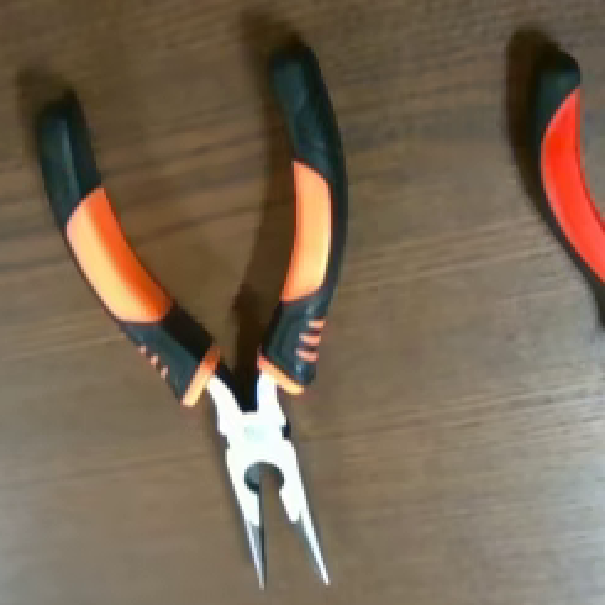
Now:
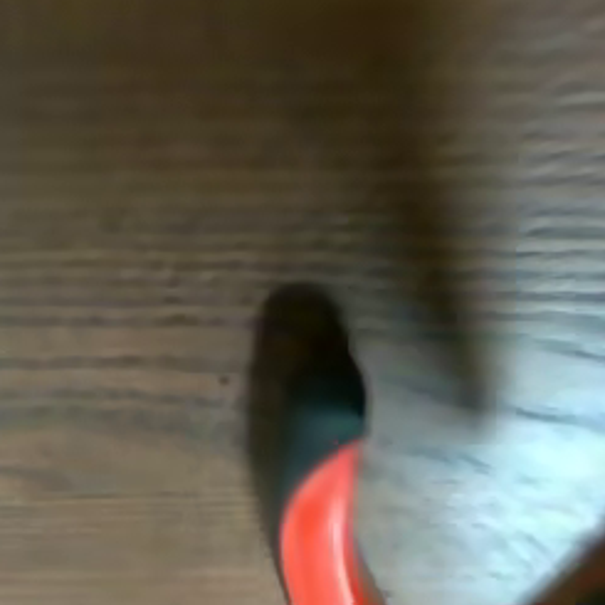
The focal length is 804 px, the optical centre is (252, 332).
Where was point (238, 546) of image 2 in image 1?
[511, 204]
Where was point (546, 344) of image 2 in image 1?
out of view
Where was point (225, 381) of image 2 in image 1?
[494, 92]
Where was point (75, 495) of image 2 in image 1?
[413, 185]
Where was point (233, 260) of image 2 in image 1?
[493, 16]
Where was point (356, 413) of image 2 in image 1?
[577, 71]
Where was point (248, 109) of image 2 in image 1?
out of view
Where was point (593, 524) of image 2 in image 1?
out of view
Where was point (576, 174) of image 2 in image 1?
out of view
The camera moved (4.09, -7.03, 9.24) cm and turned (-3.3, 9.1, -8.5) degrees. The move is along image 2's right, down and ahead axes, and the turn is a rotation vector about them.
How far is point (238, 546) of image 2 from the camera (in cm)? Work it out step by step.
Match in image 1: (511, 204)
Lens distortion: small
Without the rotation = (511, 204) rotated by (3.3, -9.1, 8.5) degrees = (397, 191)
Parallax in y = 191 - 546 = -355 px
Pixels from centre = 191 - 332 = -141 px
Depth = (focal length * move down - pixels from centre * move ahead) / parallax = (804 * (-7.03) - (-141) * 9.24) / (-355) = (-5652.12 - (-1302.84)) / (-355) = -4349.28 / (-355) = 12.3 cm
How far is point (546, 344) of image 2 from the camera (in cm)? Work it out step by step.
Match in image 1: out of view, so can't triangulate
Depth ~ 10.5 cm
